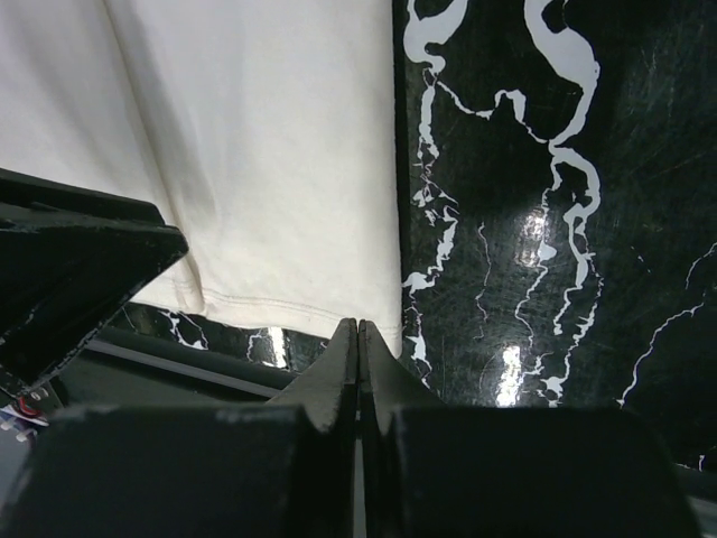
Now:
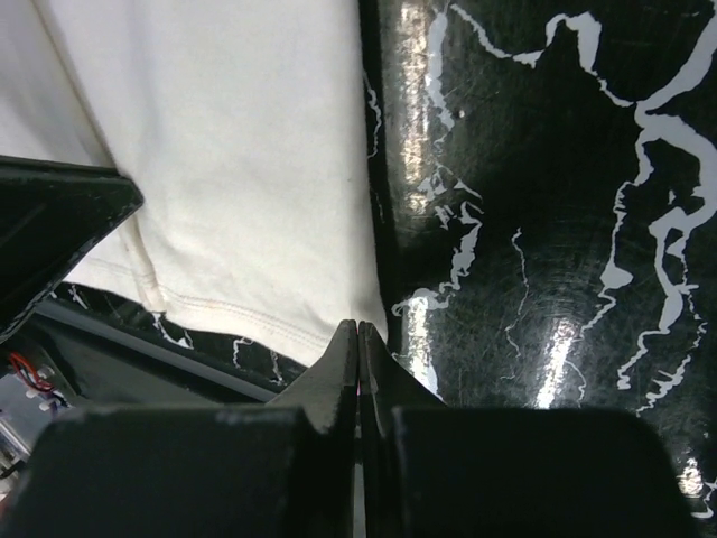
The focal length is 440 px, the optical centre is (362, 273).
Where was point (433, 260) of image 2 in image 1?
[423, 250]
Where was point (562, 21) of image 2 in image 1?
[504, 94]
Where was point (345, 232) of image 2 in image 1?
[361, 231]
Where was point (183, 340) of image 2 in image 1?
[198, 342]
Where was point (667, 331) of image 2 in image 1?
[580, 287]
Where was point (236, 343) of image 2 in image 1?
[252, 338]
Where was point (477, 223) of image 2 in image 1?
[455, 220]
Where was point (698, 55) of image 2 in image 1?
[578, 115]
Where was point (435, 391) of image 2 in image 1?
[423, 357]
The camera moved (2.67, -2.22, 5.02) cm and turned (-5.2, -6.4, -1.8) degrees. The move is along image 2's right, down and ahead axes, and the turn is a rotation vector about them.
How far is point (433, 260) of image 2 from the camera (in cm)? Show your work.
Match in image 1: (423, 250)
Lens distortion: small
Without the rotation = (423, 250) rotated by (5.2, 6.4, 1.8) degrees = (476, 211)
Parallax in y = 211 - 260 = -49 px
Pixels from centre = 211 - 273 = -62 px
Depth = (focal length * move down - pixels from centre * move ahead) / parallax = (440 * (-2.22) - (-62) * 5.02) / (-49) = (-976.8 - (-311.24)) / (-49) = -665.56 / (-49) = 13.6 cm
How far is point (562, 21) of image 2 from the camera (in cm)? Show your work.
Match in image 1: (504, 94)
Lens distortion: small
Without the rotation = (504, 94) rotated by (5.2, 6.4, 1.8) degrees = (575, 42)
Parallax in y = 42 - 21 = 21 px
Pixels from centre = 42 - 273 = -231 px
Depth = (focal length * move down - pixels from centre * move ahead) / parallax = (440 * (-2.22) - (-231) * 5.02) / 21 = (-976.8 - (-1159.62)) / 21 = 182.82 / 21 = 8.7 cm
